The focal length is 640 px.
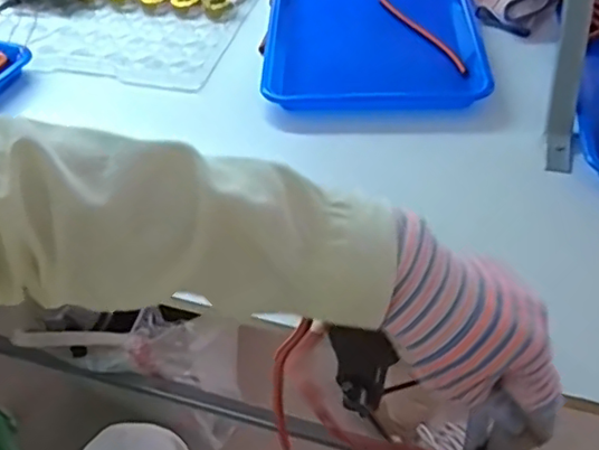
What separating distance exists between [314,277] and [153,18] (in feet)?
2.160

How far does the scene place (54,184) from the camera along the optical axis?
267 millimetres

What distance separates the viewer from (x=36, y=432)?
123.4 centimetres

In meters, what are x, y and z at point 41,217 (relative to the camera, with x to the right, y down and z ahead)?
(-0.107, -0.003, 0.269)

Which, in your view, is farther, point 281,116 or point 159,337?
point 159,337

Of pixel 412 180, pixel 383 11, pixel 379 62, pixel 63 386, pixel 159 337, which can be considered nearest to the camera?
pixel 412 180

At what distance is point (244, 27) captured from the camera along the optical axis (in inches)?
32.14

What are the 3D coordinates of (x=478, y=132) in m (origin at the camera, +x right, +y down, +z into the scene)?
(0.188, -0.096, 0.665)

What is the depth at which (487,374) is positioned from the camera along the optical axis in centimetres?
28.8

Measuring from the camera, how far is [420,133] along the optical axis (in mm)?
674

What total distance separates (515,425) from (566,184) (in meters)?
0.352

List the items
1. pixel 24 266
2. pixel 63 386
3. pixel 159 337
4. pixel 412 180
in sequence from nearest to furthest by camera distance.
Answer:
pixel 24 266 < pixel 412 180 < pixel 159 337 < pixel 63 386

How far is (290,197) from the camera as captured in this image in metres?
0.284

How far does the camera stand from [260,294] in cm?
29.1

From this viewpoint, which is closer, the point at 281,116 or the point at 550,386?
the point at 550,386

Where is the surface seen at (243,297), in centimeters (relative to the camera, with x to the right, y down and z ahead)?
(-2.6, 3.3, 29.2)

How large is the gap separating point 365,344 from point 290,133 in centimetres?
32.7

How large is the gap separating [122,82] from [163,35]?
103 mm

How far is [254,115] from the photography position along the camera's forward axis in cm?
69.0

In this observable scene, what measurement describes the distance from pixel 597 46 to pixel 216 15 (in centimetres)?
47.0

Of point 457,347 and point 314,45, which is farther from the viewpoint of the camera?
point 314,45

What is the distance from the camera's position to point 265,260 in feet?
0.936

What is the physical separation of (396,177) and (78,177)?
438 mm
